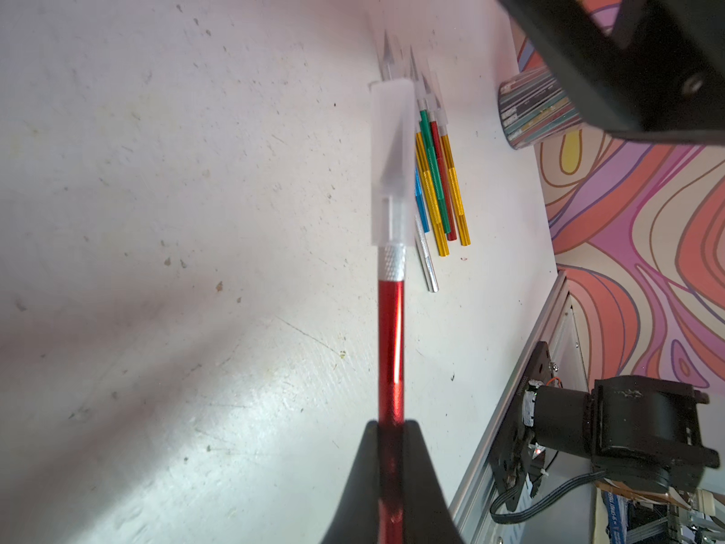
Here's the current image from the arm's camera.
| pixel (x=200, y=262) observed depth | 128 millimetres |
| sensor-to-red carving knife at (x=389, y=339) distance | 77 millimetres |
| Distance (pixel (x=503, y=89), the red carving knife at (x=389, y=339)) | 402 millimetres |
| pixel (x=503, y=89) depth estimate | 361 millimetres |
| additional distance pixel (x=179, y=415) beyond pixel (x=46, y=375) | 21 millimetres |
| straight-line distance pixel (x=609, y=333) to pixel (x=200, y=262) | 671 millimetres |
